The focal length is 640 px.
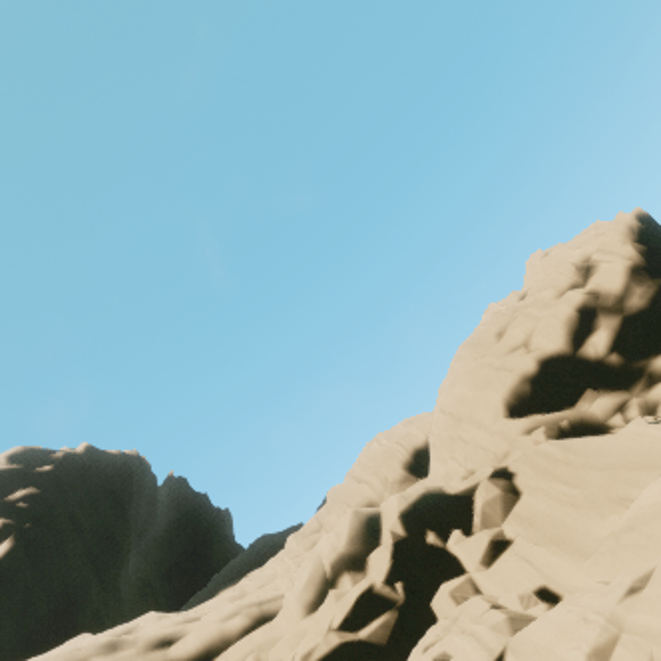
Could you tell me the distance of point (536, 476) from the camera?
18.4 metres

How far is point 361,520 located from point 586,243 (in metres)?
17.8

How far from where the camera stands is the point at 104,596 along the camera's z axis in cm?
4638

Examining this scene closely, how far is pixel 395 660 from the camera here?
57.4ft

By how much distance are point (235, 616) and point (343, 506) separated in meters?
11.9

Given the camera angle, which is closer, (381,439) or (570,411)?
(570,411)

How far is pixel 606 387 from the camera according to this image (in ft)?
73.9

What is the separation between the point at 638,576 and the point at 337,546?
1087cm

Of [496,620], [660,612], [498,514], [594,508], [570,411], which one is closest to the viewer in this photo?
[660,612]

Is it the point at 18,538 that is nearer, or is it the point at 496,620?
the point at 496,620

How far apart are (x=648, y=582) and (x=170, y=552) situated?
55925 mm

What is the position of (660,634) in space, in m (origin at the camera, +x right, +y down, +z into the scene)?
(5.28, 4.91, 9.65)

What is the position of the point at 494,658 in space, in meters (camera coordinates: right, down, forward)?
(3.47, 6.97, 12.68)

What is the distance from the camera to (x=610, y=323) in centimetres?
2420

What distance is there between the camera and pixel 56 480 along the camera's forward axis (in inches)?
2043

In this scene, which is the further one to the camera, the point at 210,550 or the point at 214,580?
the point at 210,550

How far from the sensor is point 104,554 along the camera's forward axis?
1956 inches

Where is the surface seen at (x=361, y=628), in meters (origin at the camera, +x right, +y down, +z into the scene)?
(0.94, 9.11, 18.33)

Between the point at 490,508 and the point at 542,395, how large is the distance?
20.3 ft

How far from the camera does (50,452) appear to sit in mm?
56225

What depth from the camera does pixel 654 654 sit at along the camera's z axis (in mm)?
9687

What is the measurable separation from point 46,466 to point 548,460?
153 ft

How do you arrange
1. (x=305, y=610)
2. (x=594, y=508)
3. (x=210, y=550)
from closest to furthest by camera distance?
(x=594, y=508) < (x=305, y=610) < (x=210, y=550)
